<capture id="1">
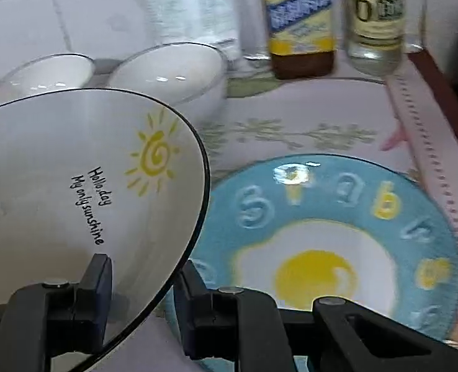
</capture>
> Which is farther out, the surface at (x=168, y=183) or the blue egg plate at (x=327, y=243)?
the blue egg plate at (x=327, y=243)
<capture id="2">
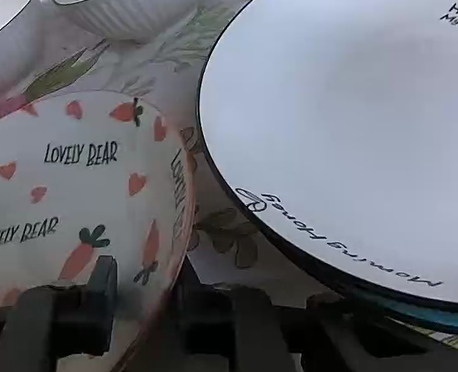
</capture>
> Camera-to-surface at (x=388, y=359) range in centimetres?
7.0 centimeters
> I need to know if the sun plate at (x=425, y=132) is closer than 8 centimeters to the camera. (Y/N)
N
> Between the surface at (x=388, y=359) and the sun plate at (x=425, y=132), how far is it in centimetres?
12.1 centimeters
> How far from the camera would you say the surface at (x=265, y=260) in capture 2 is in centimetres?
16.7 centimeters
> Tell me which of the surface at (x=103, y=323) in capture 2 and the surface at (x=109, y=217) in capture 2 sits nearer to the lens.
the surface at (x=103, y=323) in capture 2
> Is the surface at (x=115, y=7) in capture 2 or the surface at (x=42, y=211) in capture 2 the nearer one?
the surface at (x=42, y=211) in capture 2
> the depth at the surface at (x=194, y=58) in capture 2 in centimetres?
27.7 centimeters
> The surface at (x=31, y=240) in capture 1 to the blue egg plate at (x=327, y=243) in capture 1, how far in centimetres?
21.7 centimeters
